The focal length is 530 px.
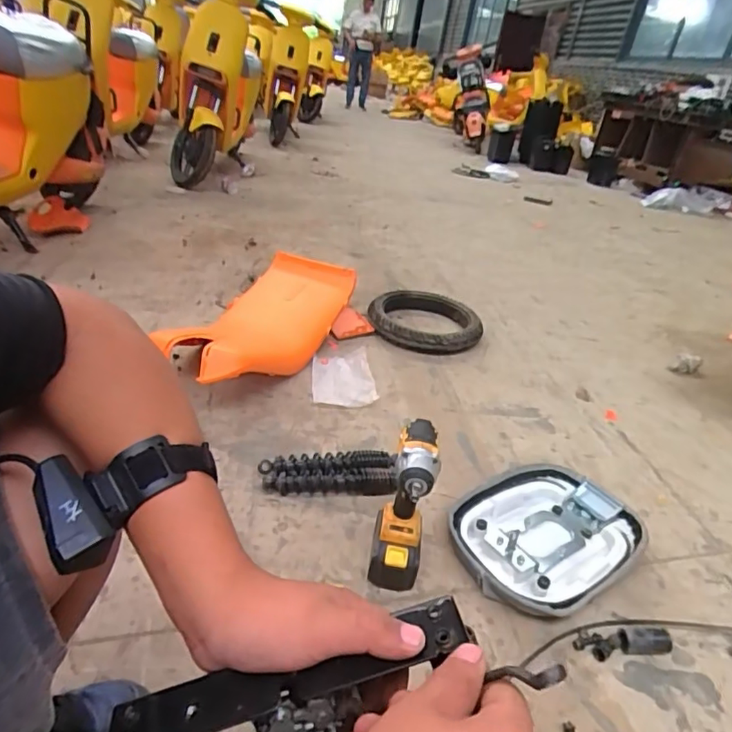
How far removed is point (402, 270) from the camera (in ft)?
7.415

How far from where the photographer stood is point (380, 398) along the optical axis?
1.360 metres

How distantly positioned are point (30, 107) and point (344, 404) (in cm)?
135.8

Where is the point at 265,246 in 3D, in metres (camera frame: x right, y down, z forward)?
(-0.398, -0.475, 2.102)

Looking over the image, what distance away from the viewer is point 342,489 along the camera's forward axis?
103.6 centimetres

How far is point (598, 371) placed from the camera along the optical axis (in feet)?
5.403

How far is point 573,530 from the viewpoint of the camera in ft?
3.380

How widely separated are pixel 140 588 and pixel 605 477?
3.194 feet

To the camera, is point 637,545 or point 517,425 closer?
point 637,545

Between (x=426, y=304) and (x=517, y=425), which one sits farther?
(x=426, y=304)

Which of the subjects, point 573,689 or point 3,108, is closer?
point 573,689

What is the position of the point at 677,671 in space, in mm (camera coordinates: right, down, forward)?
(475, 465, 808)

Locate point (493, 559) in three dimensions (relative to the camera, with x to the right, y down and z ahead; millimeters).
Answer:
(225, 342, 936)

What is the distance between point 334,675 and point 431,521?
2.444ft

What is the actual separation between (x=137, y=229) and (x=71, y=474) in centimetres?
208.7

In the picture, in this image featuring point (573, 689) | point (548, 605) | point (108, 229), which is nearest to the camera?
point (573, 689)

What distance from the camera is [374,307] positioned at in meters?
1.672

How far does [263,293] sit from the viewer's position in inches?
63.71

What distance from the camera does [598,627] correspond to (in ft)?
2.788

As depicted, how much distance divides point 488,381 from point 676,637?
30.00 inches

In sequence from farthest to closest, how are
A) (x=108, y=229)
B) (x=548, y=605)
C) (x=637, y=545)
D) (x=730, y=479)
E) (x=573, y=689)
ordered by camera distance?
(x=108, y=229)
(x=730, y=479)
(x=637, y=545)
(x=548, y=605)
(x=573, y=689)

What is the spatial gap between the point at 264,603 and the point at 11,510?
20.0 centimetres

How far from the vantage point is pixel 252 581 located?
319mm
